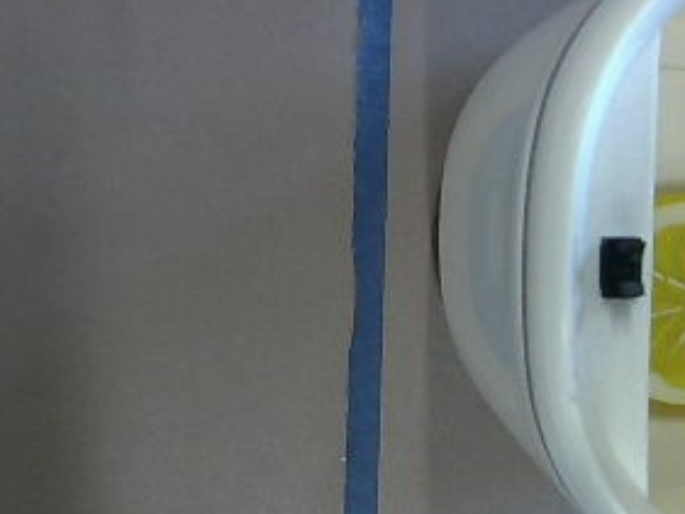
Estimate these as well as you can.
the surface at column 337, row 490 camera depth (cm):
35.3
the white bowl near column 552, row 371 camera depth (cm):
21.7
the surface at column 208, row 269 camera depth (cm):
34.3
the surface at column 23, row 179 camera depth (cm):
33.5
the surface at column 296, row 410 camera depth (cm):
34.9
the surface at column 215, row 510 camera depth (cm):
35.0
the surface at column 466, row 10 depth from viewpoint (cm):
34.4
